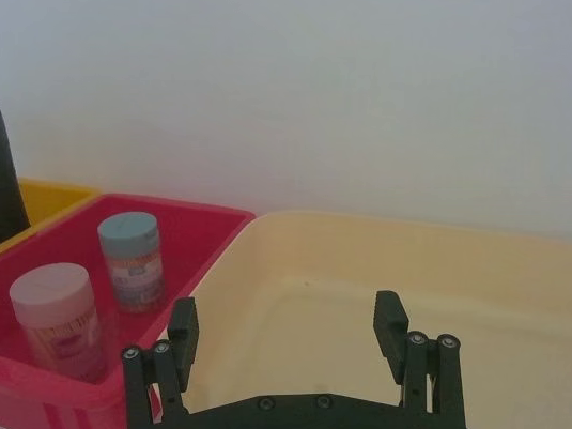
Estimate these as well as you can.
camera to point (x=284, y=413) distance pls
[A] 6.7cm [B] 11.2cm
=> [B] 11.2cm
Range to point (x=312, y=188)?
[A] 150.8cm [B] 43.9cm [C] 81.3cm
=> [B] 43.9cm
What depth would a depth sensor at the camera report for point (x=357, y=257)?
[A] 108.8cm [B] 66.3cm [C] 40.4cm
=> [C] 40.4cm
What distance separates point (x=356, y=158) from the camera?
[A] 41.0cm [B] 28.3cm [C] 19.5cm [D] 59.4cm
=> [A] 41.0cm
i need the depth for point (x=294, y=98)
[A] 18.3cm [B] 27.1cm [C] 40.1cm
=> [C] 40.1cm
Looking at this photo, what's the depth of point (x=346, y=338)?
[A] 35.7cm [B] 57.2cm [C] 147.3cm [D] 91.8cm
=> [A] 35.7cm
What's the camera's distance to point (x=426, y=277)?
[A] 72.9cm [B] 245.3cm [C] 39.7cm [D] 133.7cm
=> [C] 39.7cm
Please give distance of point (x=284, y=413) from point (x=357, y=257).
[A] 43.7cm [B] 30.0cm
=> [B] 30.0cm
